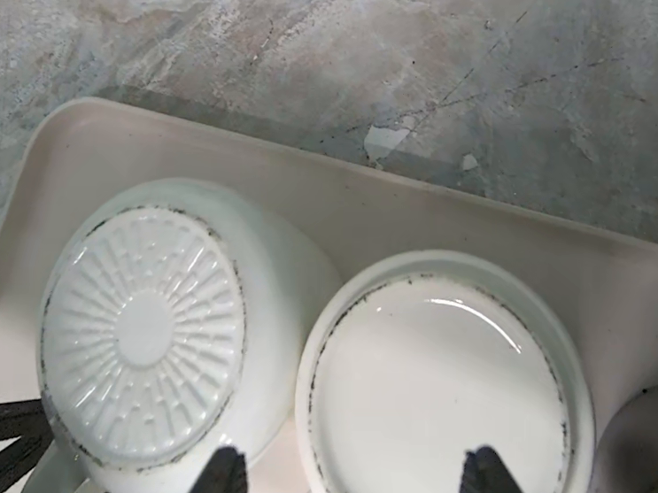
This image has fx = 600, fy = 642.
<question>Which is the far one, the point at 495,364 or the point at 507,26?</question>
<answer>The point at 507,26</answer>
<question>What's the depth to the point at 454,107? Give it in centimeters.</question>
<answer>25.6 cm</answer>
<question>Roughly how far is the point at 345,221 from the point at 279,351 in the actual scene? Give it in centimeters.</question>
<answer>8.9 cm</answer>
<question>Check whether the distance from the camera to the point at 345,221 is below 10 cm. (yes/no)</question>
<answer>No</answer>
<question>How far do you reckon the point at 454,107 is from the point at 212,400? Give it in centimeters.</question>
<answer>15.1 cm</answer>
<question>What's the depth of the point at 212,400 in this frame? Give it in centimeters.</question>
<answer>18.2 cm</answer>
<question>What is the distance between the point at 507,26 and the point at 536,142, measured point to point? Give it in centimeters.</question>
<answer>5.1 cm</answer>
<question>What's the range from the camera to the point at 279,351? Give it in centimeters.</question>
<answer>18.6 cm</answer>
